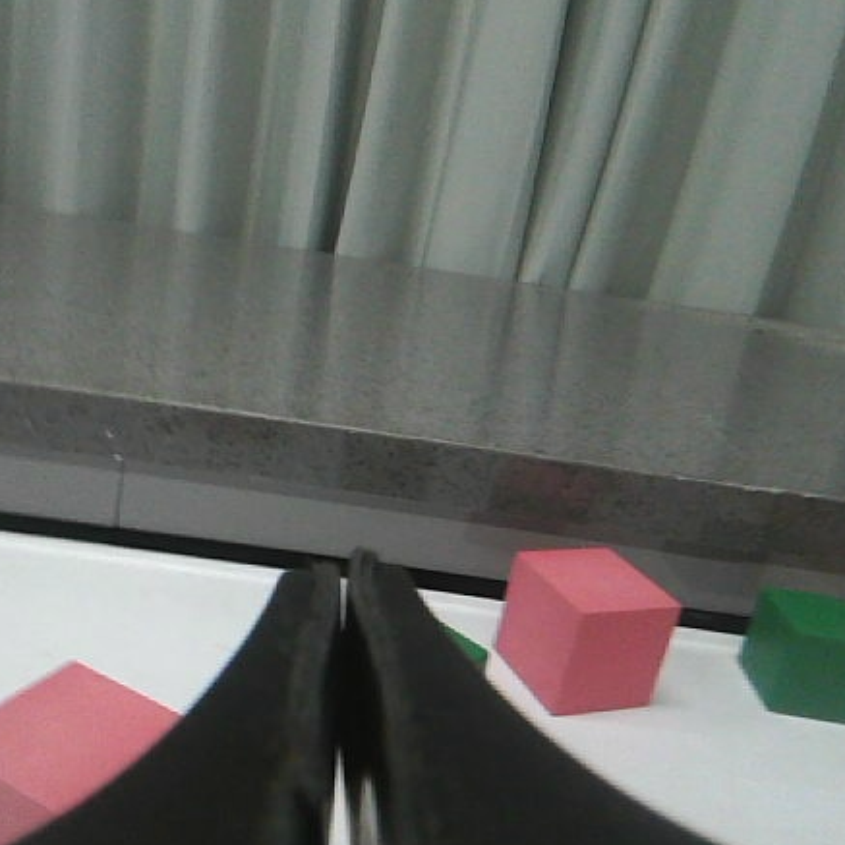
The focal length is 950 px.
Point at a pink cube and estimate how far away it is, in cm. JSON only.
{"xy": [586, 625], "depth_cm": 45.6}
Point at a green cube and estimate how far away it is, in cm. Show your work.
Pixel: (811, 656)
Endpoints: (792, 715), (831, 597)
Apparent size = √((831 − 792)² + (715 − 597)²) = 124 px
Actual size ≈ 6.9 cm
Distance = focal length × actual size ÷ apparent size = 950 × 6.9 ÷ 124 = 52.9 cm
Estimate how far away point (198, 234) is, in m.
1.139
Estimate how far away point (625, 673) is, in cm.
47.7
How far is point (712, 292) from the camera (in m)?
1.191
